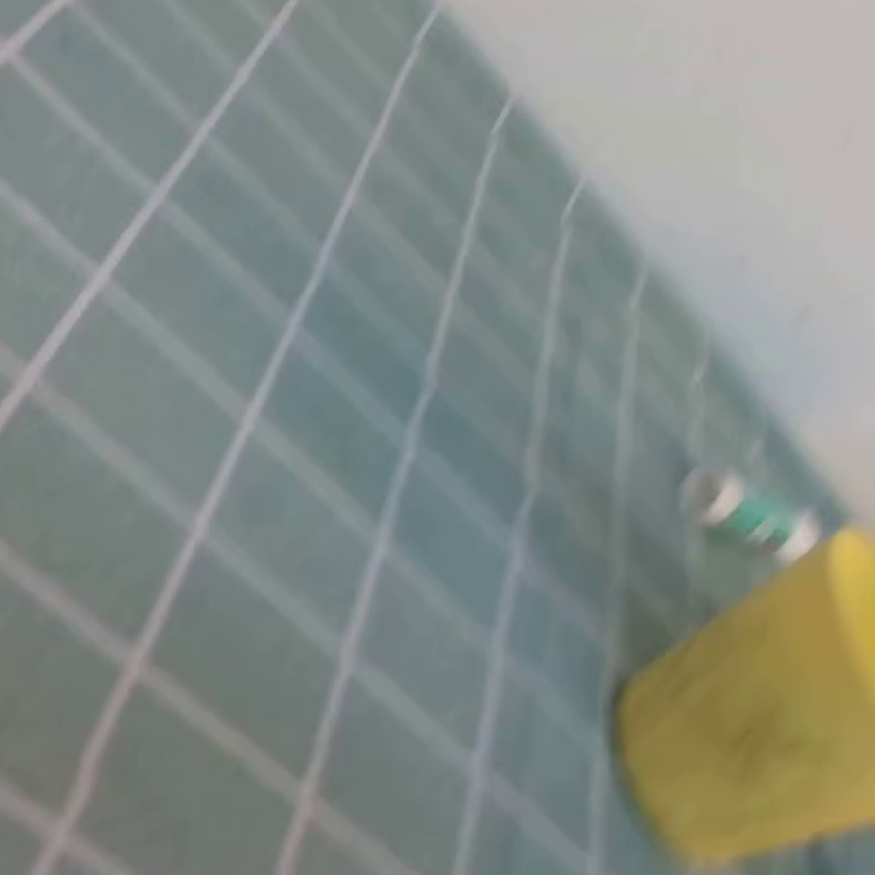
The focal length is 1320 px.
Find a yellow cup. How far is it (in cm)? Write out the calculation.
Location: (808, 716)
Edge pixels: (718, 615), (862, 824)
Apparent span = sqrt((862 - 718)^2 + (824 - 615)^2) = 254 px
Actual span: about 6.9 cm
Depth = focal length * actual span / apparent span = 1320 * 6.9 / 254 = 35.9 cm
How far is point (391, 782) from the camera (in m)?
0.305
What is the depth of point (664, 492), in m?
0.518
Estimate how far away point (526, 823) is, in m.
0.340
